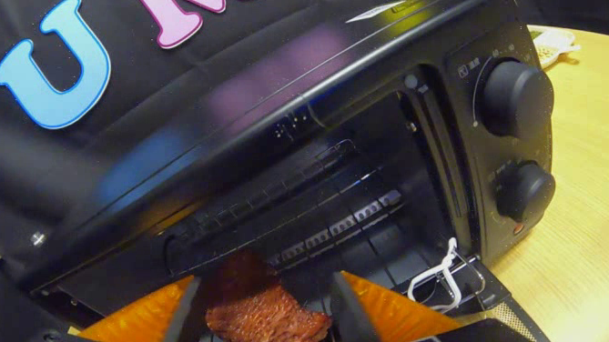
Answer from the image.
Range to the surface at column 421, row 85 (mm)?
About 100 millimetres.
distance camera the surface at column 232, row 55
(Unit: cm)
About 58.2 centimetres.
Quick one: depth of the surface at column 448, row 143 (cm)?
About 11.8 centimetres.
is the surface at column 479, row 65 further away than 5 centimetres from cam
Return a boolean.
True
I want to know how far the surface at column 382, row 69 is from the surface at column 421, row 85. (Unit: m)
About 0.021 metres.
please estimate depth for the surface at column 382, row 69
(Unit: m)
About 0.090 metres.
